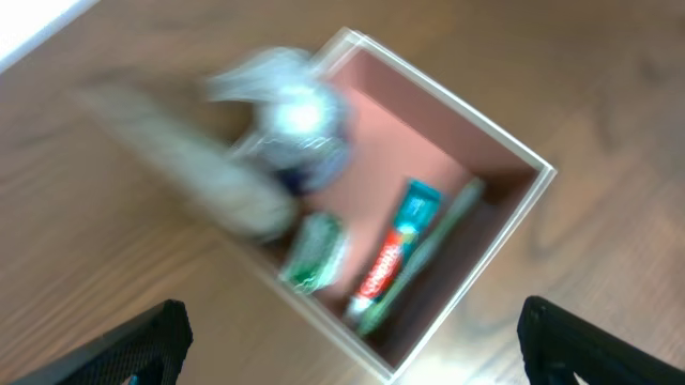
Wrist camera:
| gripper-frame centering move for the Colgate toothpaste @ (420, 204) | right: 6.7 centimetres, then down: 7.9 centimetres |
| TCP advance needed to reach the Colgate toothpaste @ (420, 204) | 21.5 centimetres |
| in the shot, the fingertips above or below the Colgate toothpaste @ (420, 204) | below |
